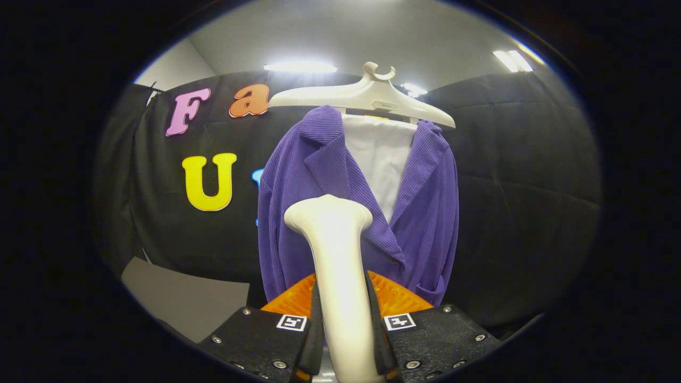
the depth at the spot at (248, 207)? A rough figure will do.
approx. 29 inches

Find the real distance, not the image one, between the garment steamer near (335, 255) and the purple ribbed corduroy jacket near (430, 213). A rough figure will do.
approx. 8 inches

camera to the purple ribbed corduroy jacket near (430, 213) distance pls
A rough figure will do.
approx. 11 inches

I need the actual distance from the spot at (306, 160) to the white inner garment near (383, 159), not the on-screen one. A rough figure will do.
approx. 5 inches

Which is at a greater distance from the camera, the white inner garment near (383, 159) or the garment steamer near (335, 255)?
the white inner garment

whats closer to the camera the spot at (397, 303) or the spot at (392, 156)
the spot at (397, 303)

